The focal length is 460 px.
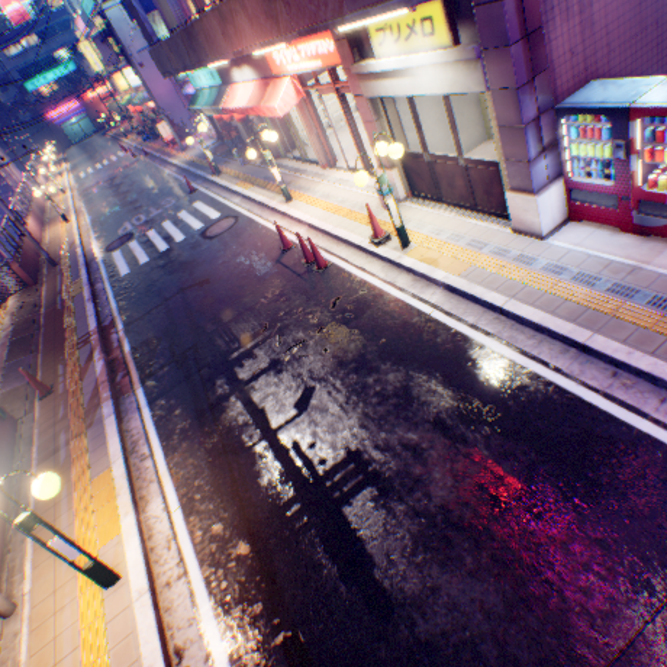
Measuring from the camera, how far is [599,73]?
7.40 meters

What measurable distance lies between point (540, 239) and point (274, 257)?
6.57 meters

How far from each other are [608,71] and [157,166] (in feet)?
89.1

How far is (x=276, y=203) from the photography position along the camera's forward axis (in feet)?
47.6

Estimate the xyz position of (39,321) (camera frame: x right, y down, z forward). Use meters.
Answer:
(-9.56, -0.44, 14.80)

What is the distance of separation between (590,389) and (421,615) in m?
3.31

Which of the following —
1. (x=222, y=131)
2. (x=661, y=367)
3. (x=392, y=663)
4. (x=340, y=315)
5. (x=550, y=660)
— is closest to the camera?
(x=550, y=660)

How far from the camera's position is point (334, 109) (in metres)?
18.2

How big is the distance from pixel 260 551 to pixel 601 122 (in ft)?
25.0

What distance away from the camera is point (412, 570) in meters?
5.22

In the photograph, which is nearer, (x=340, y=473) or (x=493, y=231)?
(x=340, y=473)

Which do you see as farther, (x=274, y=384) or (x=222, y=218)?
(x=222, y=218)

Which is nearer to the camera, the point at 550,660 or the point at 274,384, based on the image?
the point at 550,660

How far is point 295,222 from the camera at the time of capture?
13.3 meters

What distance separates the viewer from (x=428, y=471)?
5975 millimetres

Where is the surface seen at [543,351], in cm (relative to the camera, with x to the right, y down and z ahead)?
(292, 23, 662)

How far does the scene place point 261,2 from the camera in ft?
29.0

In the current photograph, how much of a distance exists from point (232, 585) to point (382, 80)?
8.83m

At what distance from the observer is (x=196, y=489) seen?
7229 millimetres

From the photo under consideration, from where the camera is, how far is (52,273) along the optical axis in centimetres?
1849

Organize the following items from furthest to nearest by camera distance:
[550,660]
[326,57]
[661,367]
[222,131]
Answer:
[222,131] → [326,57] → [661,367] → [550,660]

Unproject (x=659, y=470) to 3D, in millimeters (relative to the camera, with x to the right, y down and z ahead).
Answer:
(3331, 1381, 5006)

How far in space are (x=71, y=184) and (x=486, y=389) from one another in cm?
4091
